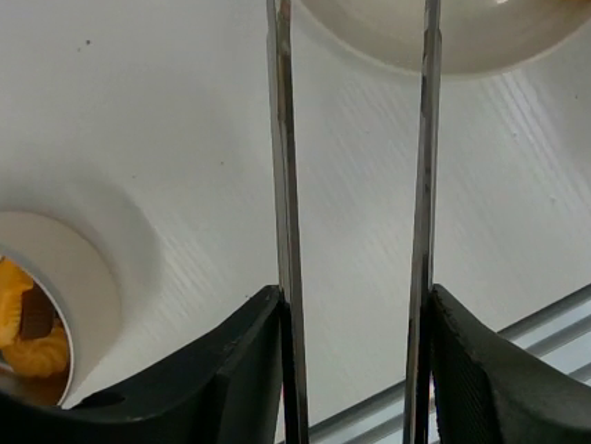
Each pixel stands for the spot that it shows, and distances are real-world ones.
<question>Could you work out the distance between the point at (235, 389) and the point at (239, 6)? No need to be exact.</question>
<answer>25cm</answer>
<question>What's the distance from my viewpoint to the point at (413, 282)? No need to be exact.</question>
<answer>32cm</answer>
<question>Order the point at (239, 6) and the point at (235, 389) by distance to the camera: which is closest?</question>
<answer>The point at (235, 389)</answer>
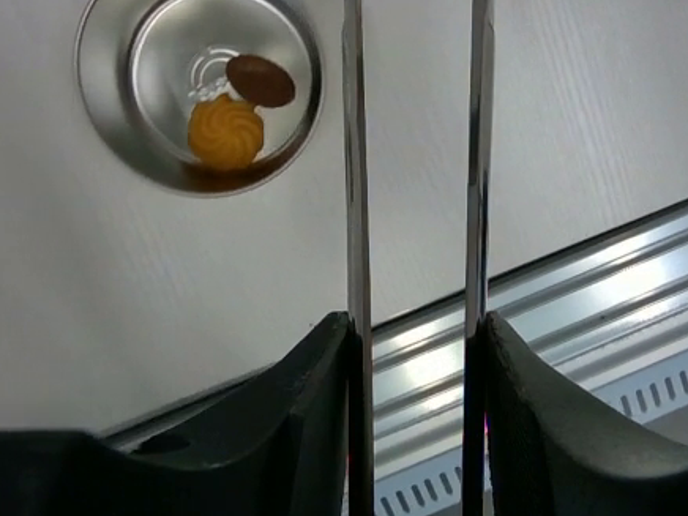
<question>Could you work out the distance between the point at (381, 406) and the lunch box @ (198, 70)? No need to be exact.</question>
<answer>23cm</answer>
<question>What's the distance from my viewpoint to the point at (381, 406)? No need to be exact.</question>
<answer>40cm</answer>
